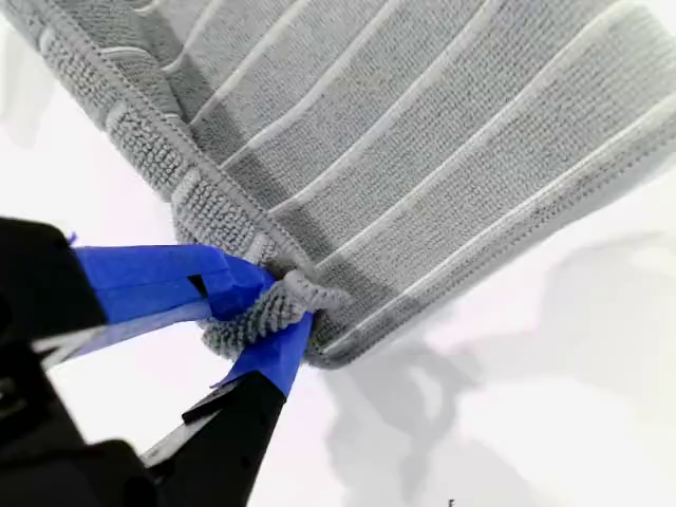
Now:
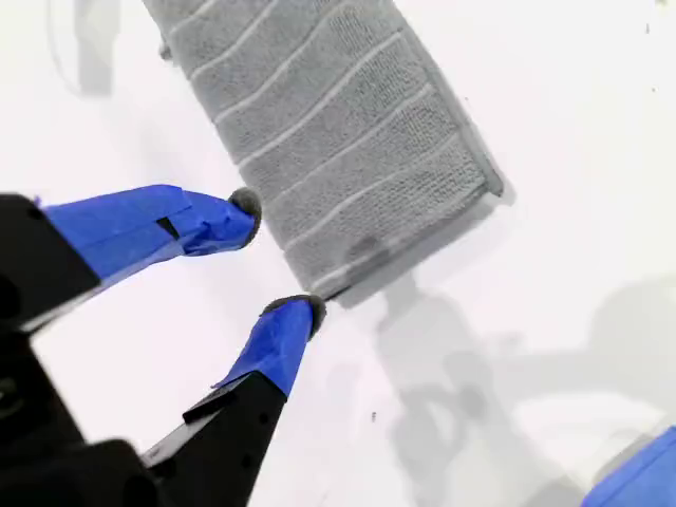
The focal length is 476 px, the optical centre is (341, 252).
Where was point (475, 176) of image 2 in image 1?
moved
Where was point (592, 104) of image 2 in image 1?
out of view
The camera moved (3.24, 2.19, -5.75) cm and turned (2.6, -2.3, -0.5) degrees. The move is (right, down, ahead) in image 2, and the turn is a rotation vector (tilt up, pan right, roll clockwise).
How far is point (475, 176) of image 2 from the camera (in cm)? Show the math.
In image 1: it moved, so can't triangulate
Depth by eye ≈ 18.2 cm
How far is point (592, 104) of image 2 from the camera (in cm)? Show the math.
In image 1: out of view, so can't triangulate
Depth by eye ≈ 16.8 cm
